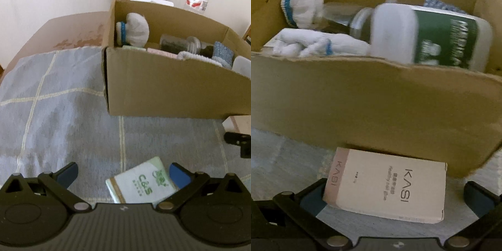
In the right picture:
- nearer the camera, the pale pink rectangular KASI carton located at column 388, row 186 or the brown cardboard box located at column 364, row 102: brown cardboard box
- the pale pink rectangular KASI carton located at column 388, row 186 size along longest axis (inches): 2.8
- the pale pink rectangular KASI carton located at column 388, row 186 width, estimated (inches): 1.5
